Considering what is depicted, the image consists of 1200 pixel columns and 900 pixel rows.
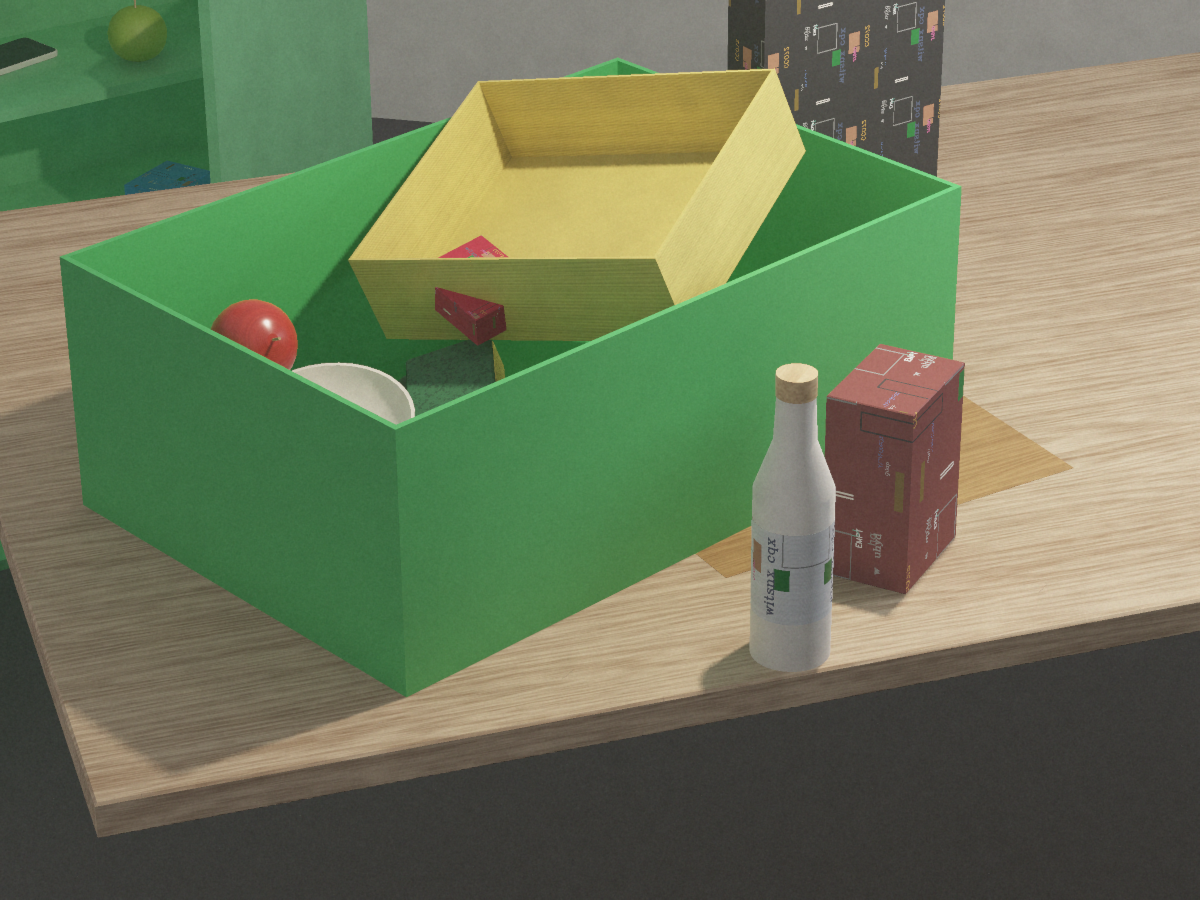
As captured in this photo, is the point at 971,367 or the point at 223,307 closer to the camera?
the point at 223,307

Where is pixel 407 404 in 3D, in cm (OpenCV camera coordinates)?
(-14.9, -3.5, 247.3)

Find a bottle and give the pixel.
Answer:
(792,534)

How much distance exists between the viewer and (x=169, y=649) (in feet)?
7.788

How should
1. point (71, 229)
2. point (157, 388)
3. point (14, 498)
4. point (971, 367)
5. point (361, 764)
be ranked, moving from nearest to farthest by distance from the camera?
1. point (361, 764)
2. point (157, 388)
3. point (14, 498)
4. point (971, 367)
5. point (71, 229)

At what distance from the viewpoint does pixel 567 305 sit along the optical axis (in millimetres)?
2472

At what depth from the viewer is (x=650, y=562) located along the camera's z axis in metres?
2.458

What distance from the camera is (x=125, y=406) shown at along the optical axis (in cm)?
246.7

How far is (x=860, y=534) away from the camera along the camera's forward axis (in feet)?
7.978

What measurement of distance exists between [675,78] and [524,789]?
48.53 inches

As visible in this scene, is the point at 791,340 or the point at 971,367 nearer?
the point at 791,340

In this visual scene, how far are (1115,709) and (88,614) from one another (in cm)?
166.6

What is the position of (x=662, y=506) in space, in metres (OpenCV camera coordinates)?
(0.048, 0.043, 2.444)

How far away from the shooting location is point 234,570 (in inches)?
95.67

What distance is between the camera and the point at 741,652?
2365 mm

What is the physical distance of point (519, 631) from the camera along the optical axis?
2376 millimetres

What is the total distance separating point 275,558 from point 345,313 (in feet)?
1.215

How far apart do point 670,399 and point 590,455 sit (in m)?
0.085
